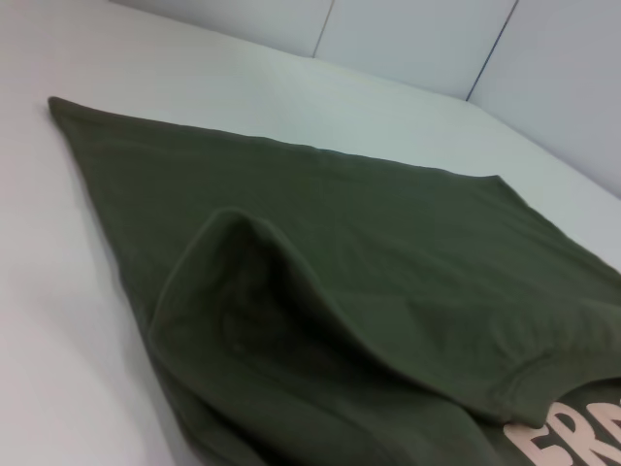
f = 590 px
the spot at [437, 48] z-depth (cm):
110.8
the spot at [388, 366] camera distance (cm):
31.5
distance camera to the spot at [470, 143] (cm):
88.4
